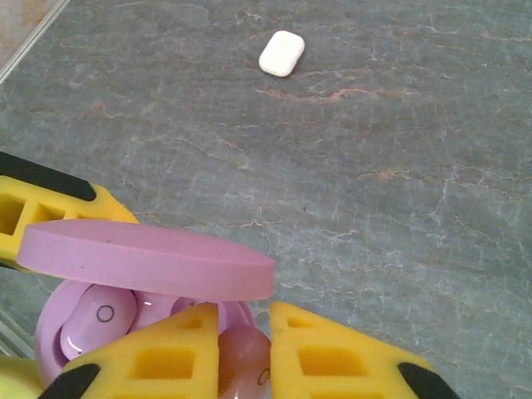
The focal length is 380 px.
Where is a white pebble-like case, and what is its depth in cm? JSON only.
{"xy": [278, 59], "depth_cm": 46.9}
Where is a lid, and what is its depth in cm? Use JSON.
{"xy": [156, 259], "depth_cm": 7.5}
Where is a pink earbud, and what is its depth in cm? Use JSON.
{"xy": [104, 313], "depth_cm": 9.6}
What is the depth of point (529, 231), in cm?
37.0
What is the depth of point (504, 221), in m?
0.378
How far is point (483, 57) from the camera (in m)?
0.439
